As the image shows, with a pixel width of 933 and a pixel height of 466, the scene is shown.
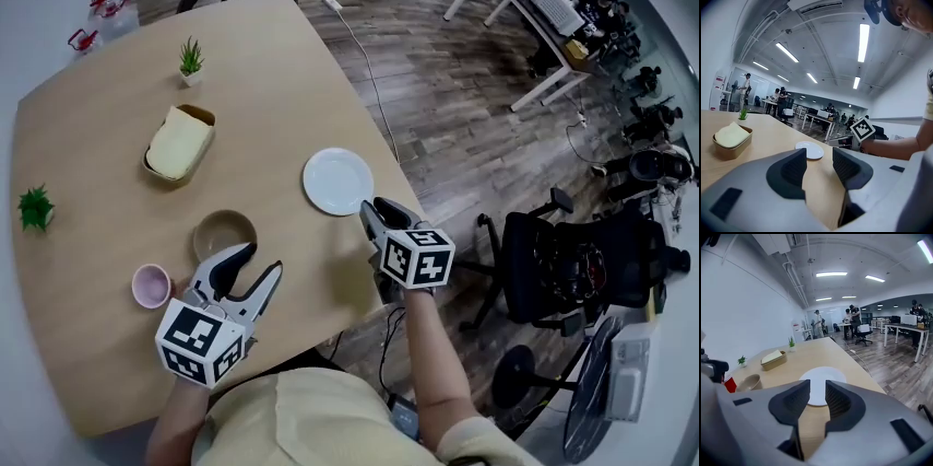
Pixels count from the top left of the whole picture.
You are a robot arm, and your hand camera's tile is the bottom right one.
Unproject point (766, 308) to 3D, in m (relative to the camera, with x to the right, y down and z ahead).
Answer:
(-1.037, -0.823, 1.066)

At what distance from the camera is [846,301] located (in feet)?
14.279

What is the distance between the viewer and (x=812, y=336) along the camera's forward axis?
12.212 feet

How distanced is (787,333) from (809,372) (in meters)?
2.021

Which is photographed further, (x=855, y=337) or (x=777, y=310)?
(x=855, y=337)

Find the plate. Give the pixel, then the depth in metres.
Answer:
(832,374), 0.244 metres

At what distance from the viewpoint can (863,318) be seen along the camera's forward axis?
4.337m

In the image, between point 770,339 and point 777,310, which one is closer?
point 770,339

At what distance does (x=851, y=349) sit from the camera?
6.864 feet

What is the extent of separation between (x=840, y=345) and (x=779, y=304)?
100.20 inches

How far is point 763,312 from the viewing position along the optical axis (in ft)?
3.273

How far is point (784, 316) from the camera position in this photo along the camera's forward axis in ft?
6.176

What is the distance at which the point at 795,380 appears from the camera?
25.0 cm

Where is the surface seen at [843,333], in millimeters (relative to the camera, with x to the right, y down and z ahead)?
(1839, -1145, 4479)

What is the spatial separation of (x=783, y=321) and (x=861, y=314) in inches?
215.09

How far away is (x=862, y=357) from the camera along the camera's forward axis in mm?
1559

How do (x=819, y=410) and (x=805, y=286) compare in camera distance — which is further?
(x=805, y=286)

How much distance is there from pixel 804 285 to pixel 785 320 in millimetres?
3014
